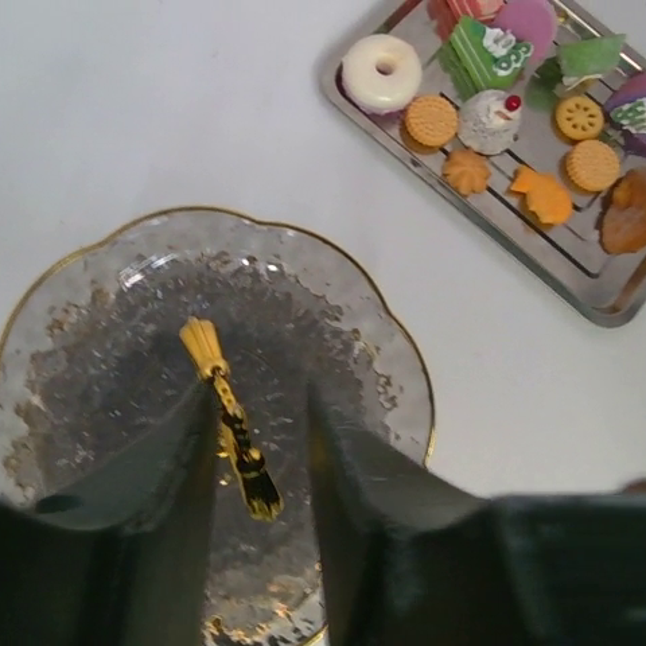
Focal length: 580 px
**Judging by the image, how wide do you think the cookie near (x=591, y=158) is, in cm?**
4.8 cm

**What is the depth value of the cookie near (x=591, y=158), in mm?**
520 mm

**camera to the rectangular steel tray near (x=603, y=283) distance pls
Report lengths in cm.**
50.8 cm

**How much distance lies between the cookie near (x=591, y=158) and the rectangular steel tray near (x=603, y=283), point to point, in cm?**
11.5 cm

